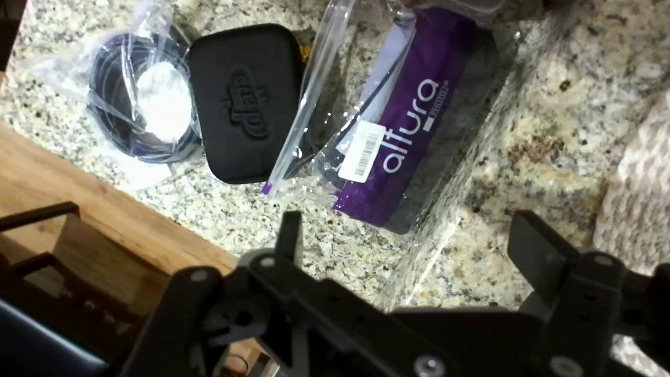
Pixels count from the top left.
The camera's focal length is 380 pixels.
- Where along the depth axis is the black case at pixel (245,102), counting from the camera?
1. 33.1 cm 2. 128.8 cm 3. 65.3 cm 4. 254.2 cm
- 1
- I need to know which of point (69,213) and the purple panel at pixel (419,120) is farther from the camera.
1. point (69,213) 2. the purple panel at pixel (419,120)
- 1
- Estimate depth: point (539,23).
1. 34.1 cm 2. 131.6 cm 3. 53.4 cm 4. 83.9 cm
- 1
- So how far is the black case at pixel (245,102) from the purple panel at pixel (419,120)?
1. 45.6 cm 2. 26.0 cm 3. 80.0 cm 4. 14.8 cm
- 4
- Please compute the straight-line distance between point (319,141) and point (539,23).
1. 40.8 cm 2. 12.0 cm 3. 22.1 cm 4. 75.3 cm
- 3
